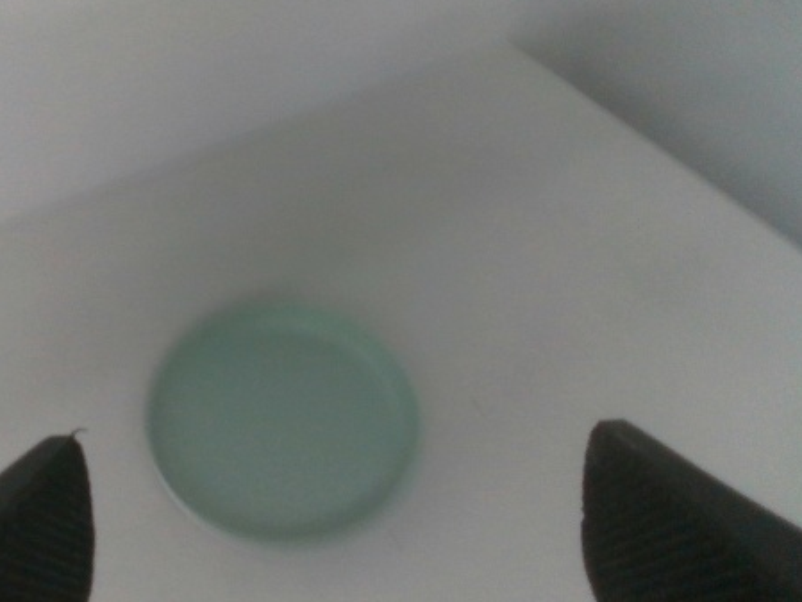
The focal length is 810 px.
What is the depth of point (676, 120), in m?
0.94
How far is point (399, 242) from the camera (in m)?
0.69
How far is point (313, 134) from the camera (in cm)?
78.0
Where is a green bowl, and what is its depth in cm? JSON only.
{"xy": [283, 418], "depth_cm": 57.1}
